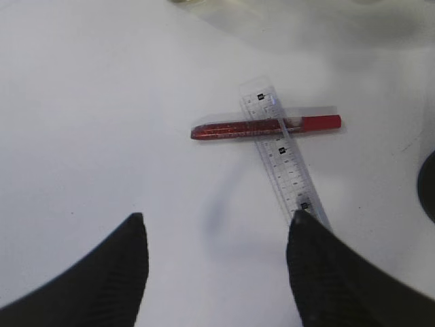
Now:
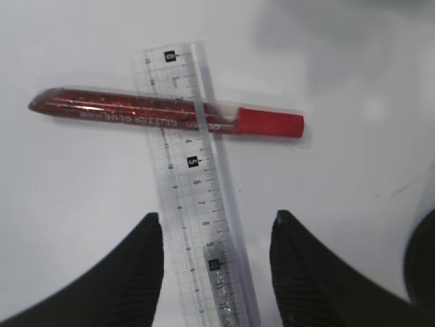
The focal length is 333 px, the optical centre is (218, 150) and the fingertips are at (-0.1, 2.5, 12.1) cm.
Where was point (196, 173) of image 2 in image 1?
[285, 156]
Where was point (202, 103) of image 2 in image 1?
[281, 118]
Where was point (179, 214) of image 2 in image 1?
[280, 180]
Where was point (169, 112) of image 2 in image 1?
[264, 126]
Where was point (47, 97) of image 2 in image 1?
[199, 130]
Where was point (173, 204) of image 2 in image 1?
[275, 175]
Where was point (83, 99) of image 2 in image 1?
[218, 127]
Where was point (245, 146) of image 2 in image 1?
[308, 138]
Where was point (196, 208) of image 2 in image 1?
[288, 176]
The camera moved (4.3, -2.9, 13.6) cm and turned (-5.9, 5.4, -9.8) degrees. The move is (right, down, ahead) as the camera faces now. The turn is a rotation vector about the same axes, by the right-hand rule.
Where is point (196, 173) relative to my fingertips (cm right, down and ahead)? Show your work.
In image 1: (285, 156)
Lens distortion: small
Without the rotation = (285, 156) rotated by (5.9, -5.4, 9.8) degrees = (254, 130)
Parallax in x = 254 − 196 = 58 px
Pixels from centre = 254 − 218 = 36 px
Depth = (focal length × move right − pixels from centre × move ahead) / parallax = (333 × 4.3 − 36 × 13.6) / 58 = (1431.9 − 489.6) / 58 = 942.3 / 58 = 16.2 cm
Right of the camera = (x − centre x) × depth / focal length = (196 − 218) × 16.2 / 333 = -1.1 cm
Down from the camera = (y − centre y) × depth / focal length = (173 − 150) × 16.2 / 333 = 1.1 cm
From the fingertips = (right, down, depth) − fingertips = (-1.1, 1.1, 16.2) − (-0.1, 2.5, 12.1) = (-1.0, -1.4, 4.1) cm
Between the fingers? no
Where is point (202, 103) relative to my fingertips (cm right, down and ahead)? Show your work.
In image 1: (281, 118)
Lens distortion: small
Without the rotation = (281, 118) rotated by (5.9, -5.4, 9.8) degrees = (257, 92)
Parallax in x = 257 − 202 = 55 px
Pixels from centre = 257 − 218 = 39 px
Depth = (focal length × move right − pixels from centre × move ahead) / parallax = (333 × 4.3 − 39 × 13.6) / 55 = (1431.9 − 530.4) / 55 = 901.5 / 55 = 16.4 cm
Right of the camera = (x − centre x) × depth / focal length = (202 − 218) × 16.4 / 333 = -0.8 cm
Down from the camera = (y − centre y) × depth / focal length = (103 − 150) × 16.4 / 333 = -2.3 cm
From the fingertips = (right, down, depth) − fingertips = (-0.8, -2.3, 16.4) − (-0.1, 2.5, 12.1) = (-0.7, -4.8, 4.3) cm
Between the fingers? no
